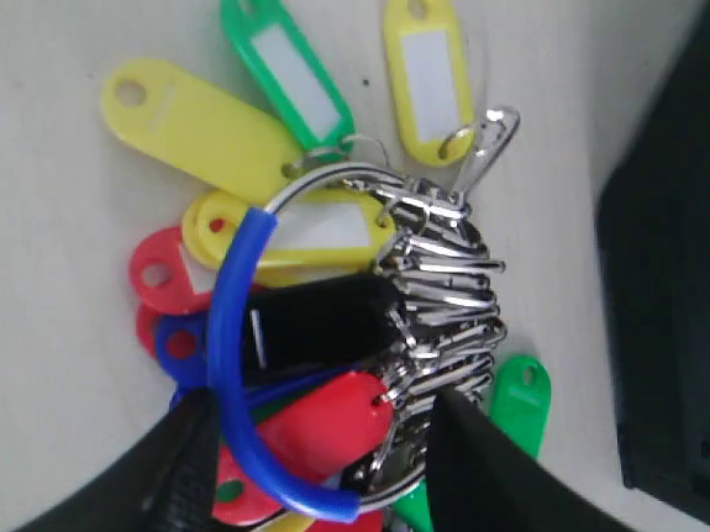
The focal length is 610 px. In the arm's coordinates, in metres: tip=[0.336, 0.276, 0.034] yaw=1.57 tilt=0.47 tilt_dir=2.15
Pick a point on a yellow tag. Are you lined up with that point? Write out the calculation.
Yellow tag: pixel (164, 111)
Spot straight below the gripper: (297, 406)
Error right in the picture ≈ -0.025 m
Error up in the picture ≈ 0.064 m
Picture right, in the arm's axes = (cos(yaw), sin(yaw)) = (cos(1.57), sin(1.57)) = (0.001, 1.000)
Picture up, in the arm's axes = (-sin(yaw), cos(yaw)) = (-1.000, 0.001)
Move = error right * picture right + error up * picture up = -0.025 * (0.001, 1.000) + 0.064 * (-1.000, 0.001) = (-0.064, -0.025) m
Goal = tip + move = (0.336, 0.276) + (-0.064, -0.025) = (0.272, 0.251) m
Length of the move = sqrt((-0.064)^2 + (-0.025)^2) = 0.069 m
Lined up (within 0.02 m)? 0.069 >= 0.02, so no
